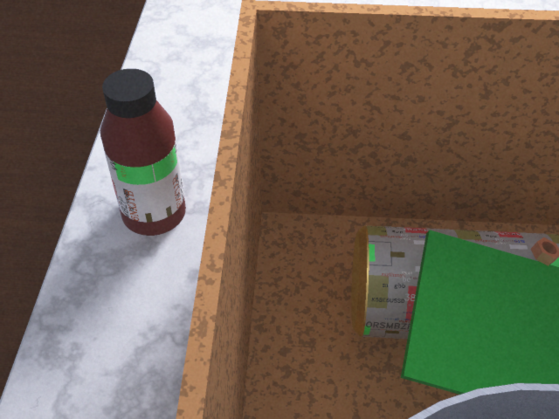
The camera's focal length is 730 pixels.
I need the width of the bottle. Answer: 4.5 centimetres.
